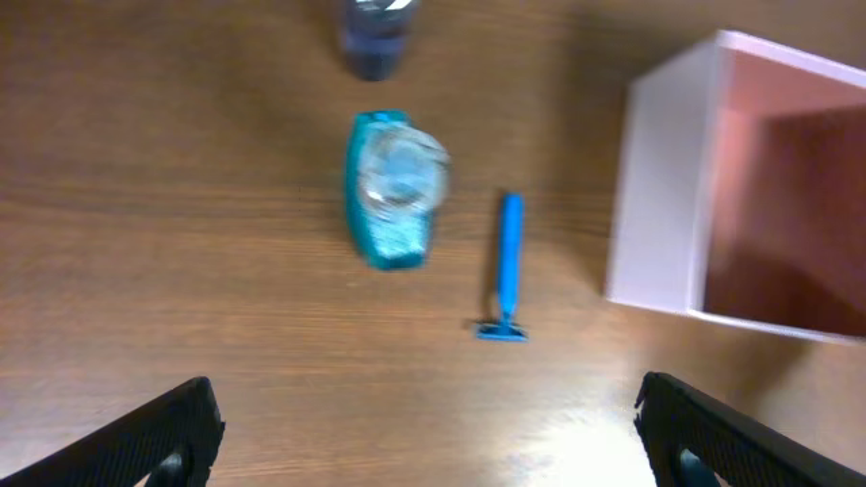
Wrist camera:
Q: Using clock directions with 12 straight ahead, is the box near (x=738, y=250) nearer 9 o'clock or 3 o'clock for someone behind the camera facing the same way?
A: 3 o'clock
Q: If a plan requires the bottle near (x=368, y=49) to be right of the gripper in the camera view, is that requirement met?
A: no
